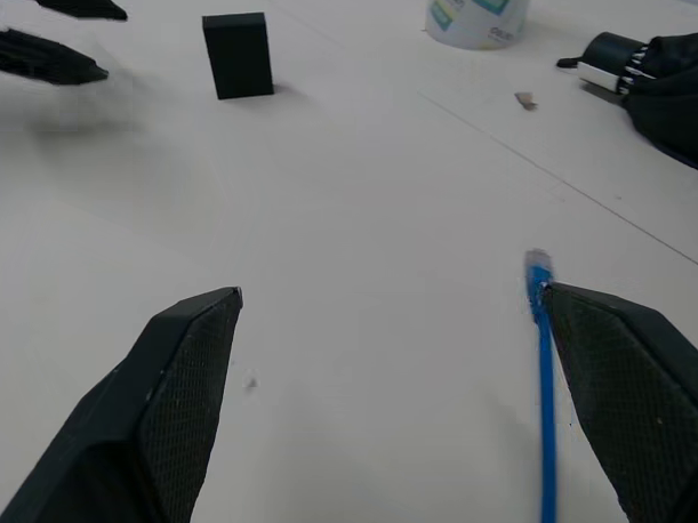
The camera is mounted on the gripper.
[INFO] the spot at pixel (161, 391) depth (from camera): 0.062 metres
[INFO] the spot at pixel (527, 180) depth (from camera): 0.279 metres
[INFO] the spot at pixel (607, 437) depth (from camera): 0.077 metres
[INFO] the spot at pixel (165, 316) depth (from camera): 0.077 metres
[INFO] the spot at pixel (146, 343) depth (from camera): 0.070 metres
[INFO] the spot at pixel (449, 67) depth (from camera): 0.379 metres
